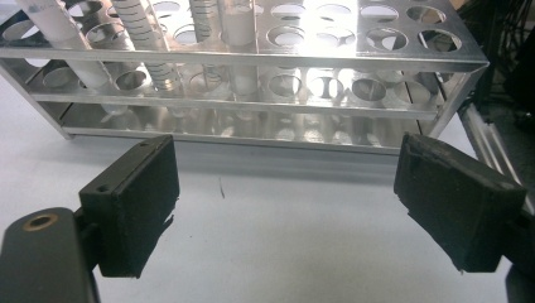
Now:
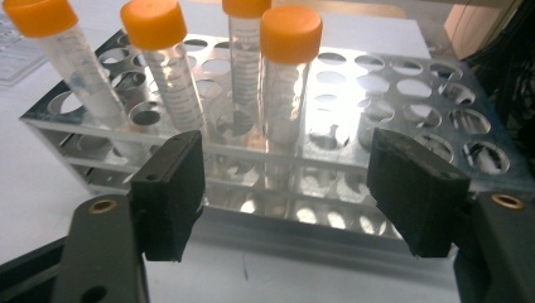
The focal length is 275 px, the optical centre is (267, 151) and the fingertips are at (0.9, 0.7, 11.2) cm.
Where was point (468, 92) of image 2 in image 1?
out of view
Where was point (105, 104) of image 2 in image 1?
[59, 23]
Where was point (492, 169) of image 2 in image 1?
[446, 49]
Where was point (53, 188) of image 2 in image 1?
[27, 137]
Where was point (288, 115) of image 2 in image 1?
[242, 8]
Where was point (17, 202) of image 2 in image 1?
out of view
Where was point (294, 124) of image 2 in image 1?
[250, 18]
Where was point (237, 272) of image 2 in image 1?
[214, 192]
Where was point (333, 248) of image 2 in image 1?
[311, 163]
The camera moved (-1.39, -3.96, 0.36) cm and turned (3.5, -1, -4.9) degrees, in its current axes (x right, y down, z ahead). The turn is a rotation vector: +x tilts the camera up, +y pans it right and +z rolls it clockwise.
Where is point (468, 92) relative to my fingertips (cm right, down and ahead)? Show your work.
Match in image 1: out of view, so can't triangulate
Depth ≈ 15.7 cm
Right of the camera = (x - centre x) · depth / focal length = (468 - 267) · 15.7 / 275 = 11.5 cm
Down from the camera = (y - centre y) · depth / focal length = (92 - 151) · 15.7 / 275 = -3.4 cm
Offset = (right, down, depth) - fingertips = (11.5, -3.4, 15.7) - (0.9, 0.7, 11.2) = (10.6, -4.1, 4.5) cm
If I closed now, would that point be between the fingertips? no
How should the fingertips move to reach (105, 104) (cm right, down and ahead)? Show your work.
Match in image 1: (59, 23)
Lens distortion: small
Without the rotation = (59, 23) rotated by (-3.5, 1, 4.9) degrees = (82, 28)
Disparity in y = 28 - 104 = -76 px
Pixels from centre = 28 - 151 = -123 px
Depth = (focal length · move down - pixels from centre · move ahead) / disparity = (275 · (-3.96) - (-123) · 0.36) / (-76) = (-1089 - (-44.28)) / (-76) = -1044.72 / (-76) = 13.7 cm
Right of the camera = (x - centre x) · depth / focal length = (105 - 267) · 13.7 / 275 = -8.1 cm
Down from the camera = (y - centre y) · depth / focal length = (104 - 151) · 13.7 / 275 = -2.3 cm
Offset = (right, down, depth) - fingertips = (-8.1, -2.3, 13.7) - (0.9, 0.7, 11.2) = (-9.0, -3.0, 2.5) cm
If I closed now, would that point be between the fingertips? no
